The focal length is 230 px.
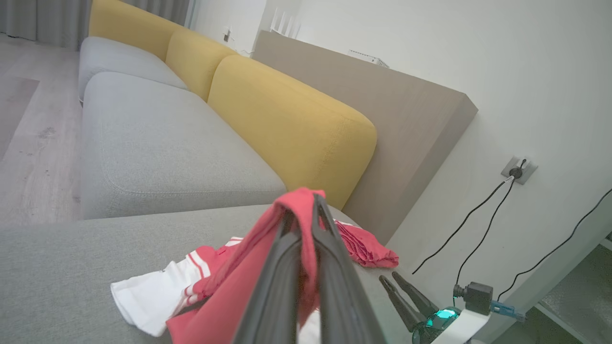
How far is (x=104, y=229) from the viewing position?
37.0cm

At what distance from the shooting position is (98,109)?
0.803m

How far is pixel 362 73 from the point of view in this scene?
1064 mm

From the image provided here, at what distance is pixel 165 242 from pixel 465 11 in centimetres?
142.0

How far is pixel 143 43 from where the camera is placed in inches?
82.30

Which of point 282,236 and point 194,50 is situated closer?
point 282,236

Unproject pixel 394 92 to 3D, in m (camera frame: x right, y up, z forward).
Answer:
(0.367, 0.377, 0.961)

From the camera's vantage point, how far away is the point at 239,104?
124.6cm

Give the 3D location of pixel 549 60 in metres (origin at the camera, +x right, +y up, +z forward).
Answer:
(0.913, 0.461, 0.815)

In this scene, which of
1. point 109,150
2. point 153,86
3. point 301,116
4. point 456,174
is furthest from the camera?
point 153,86

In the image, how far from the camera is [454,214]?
1046mm

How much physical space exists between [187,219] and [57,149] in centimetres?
107.3

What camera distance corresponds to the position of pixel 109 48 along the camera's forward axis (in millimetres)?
1555

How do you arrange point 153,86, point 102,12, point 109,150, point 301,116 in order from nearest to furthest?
point 109,150 → point 301,116 → point 153,86 → point 102,12

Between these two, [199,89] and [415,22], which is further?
[199,89]

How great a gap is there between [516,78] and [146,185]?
1.338 meters

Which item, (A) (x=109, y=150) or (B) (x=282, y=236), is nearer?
(B) (x=282, y=236)

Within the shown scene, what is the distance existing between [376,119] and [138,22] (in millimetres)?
2354

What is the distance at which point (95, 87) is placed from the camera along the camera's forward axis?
98.7 centimetres

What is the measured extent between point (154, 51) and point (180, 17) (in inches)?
43.51

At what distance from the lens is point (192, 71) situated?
67.60 inches

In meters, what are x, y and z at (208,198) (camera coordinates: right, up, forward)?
(-0.272, -0.042, 0.650)

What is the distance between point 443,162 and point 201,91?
155.0cm
